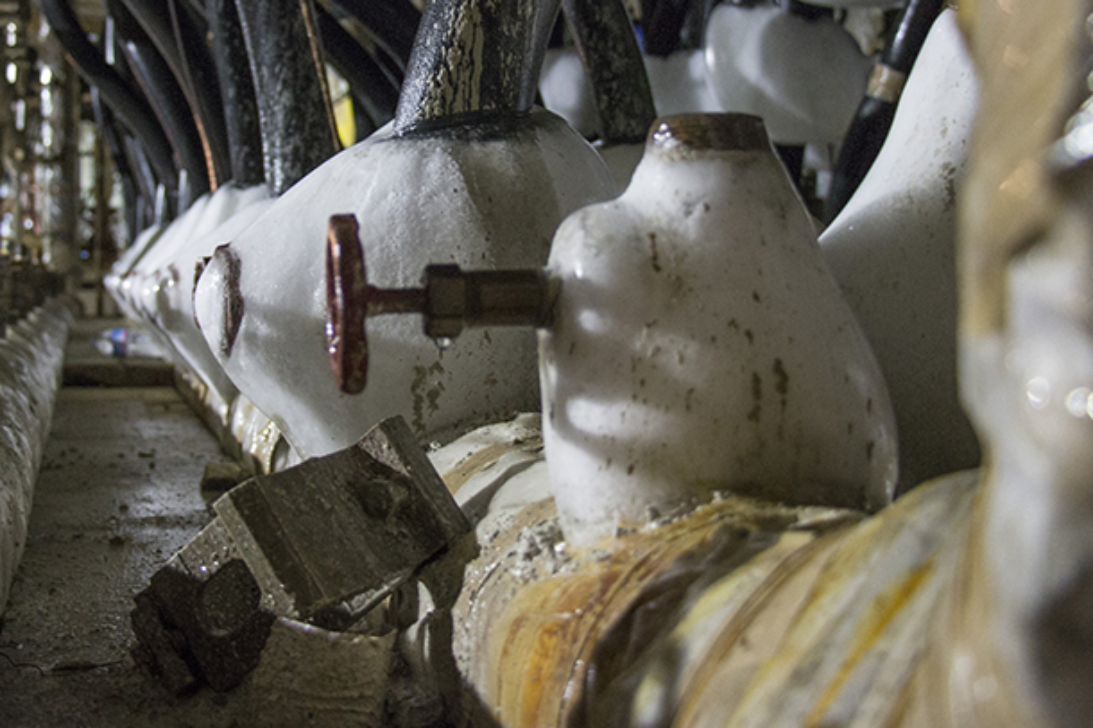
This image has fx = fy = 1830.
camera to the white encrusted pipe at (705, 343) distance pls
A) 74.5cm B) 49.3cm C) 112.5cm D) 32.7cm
A) 74.5cm
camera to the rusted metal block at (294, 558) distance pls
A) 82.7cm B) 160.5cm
A) 82.7cm
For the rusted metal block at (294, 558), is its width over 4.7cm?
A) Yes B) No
A) Yes
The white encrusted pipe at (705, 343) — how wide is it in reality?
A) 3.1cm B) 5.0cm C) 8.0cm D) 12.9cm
D) 12.9cm
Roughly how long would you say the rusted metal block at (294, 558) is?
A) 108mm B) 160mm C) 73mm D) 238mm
B) 160mm
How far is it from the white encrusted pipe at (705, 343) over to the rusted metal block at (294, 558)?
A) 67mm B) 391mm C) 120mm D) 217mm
D) 217mm
